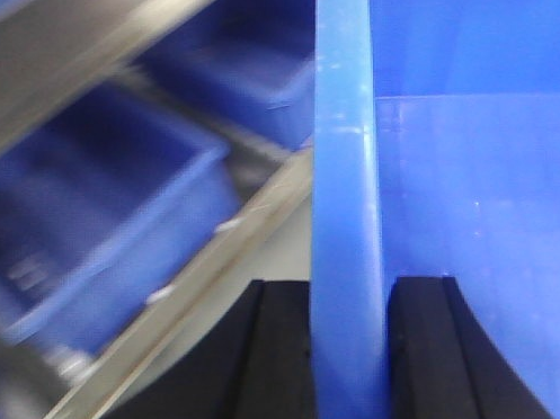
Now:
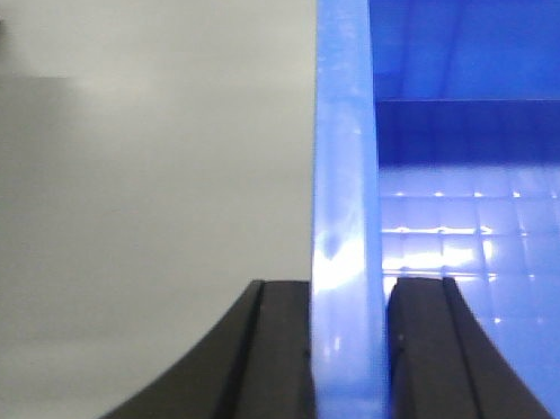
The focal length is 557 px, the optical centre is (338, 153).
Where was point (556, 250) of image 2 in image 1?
[557, 246]
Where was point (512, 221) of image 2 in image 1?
[513, 216]
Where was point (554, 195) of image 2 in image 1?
[556, 190]
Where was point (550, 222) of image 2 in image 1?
[551, 217]
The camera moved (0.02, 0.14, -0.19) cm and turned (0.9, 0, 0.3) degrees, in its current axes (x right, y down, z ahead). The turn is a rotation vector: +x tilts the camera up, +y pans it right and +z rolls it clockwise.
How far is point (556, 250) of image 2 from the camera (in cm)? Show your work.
Same point in image 1: (557, 246)
Lens distortion: small
Without the rotation = (557, 246) rotated by (-0.9, 0, -0.3) degrees = (558, 254)
Parallax in y = 254 - 250 = 4 px, too small to triangulate
Estimated depth: about 27.9 cm
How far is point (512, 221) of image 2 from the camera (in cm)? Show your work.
Same point in image 1: (513, 216)
Lens distortion: small
Without the rotation = (513, 216) rotated by (-0.9, 0, -0.3) degrees = (514, 224)
Parallax in y = 224 - 221 = 3 px, too small to triangulate
Estimated depth: about 30.5 cm
